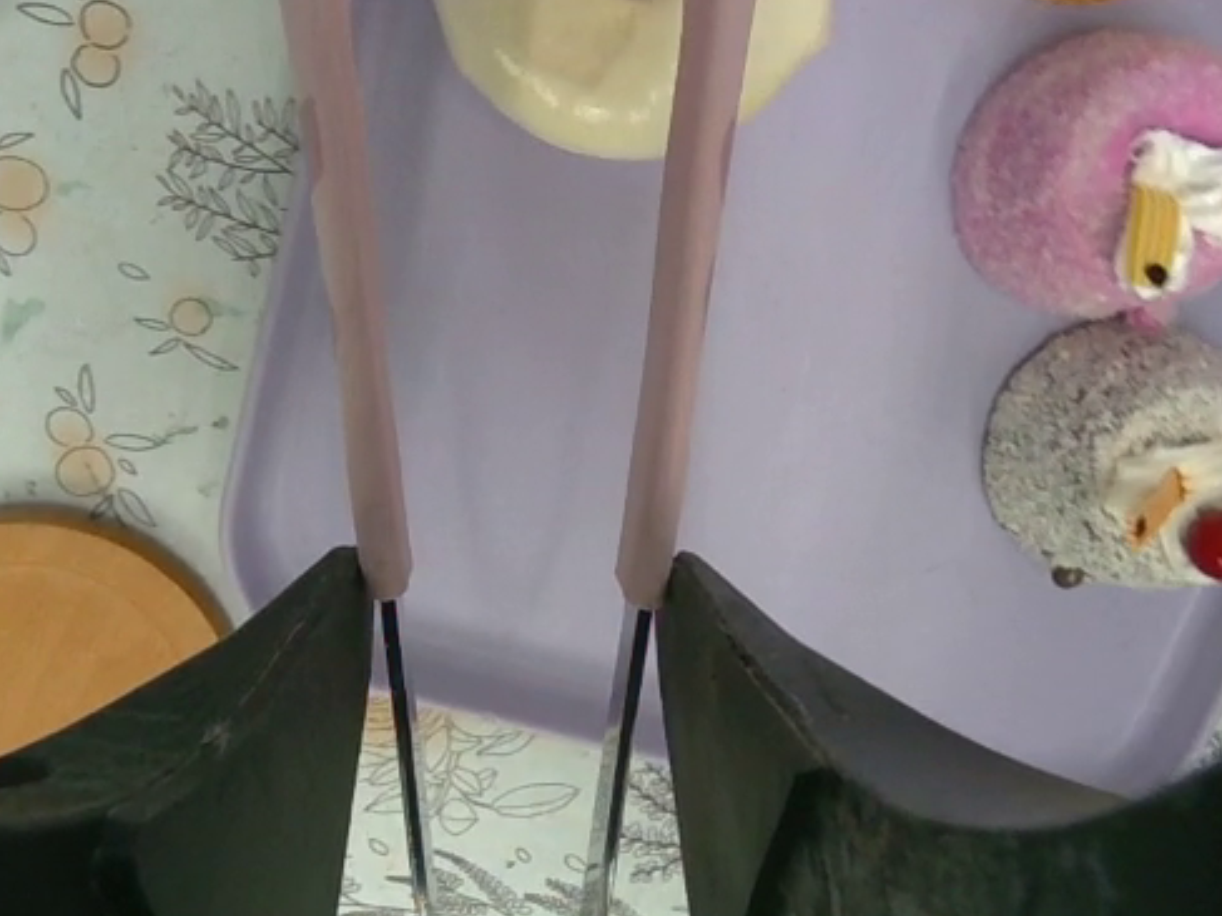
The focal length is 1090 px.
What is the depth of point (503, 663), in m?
0.244
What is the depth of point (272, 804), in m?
0.087
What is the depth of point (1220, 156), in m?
0.186
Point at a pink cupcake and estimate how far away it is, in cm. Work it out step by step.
Pixel: (1125, 111)
Endpoints: (1031, 59), (1201, 292)
Size in pixels = sqrt((1201 - 1031)^2 + (292 - 59)^2) = 288 px
True size: about 5.3 cm
Distance from the camera = focal length * true size / size in pixels = 1090 * 5.3 / 288 = 20.1 cm
